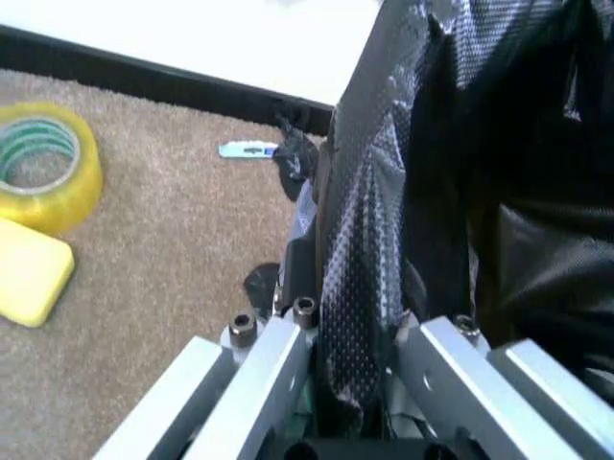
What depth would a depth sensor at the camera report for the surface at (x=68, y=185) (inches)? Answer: 13.6 in.
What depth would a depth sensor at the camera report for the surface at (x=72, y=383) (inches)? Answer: 12.3 in.
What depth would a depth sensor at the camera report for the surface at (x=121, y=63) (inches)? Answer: 16.9 in.
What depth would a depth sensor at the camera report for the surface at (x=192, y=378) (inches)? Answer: 2.9 in.
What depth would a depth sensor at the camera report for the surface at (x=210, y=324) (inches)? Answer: 14.9 in.
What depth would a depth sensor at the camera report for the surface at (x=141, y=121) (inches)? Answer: 17.9 in.
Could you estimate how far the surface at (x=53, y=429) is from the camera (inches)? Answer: 11.6 in.
